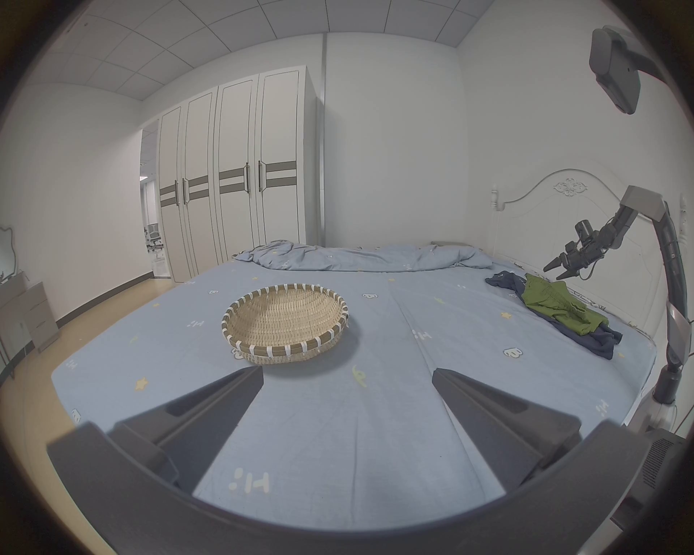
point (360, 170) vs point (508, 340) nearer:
point (508, 340)
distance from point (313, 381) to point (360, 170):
186 cm
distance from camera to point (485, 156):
126 cm
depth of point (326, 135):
156 cm
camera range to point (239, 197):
130 cm
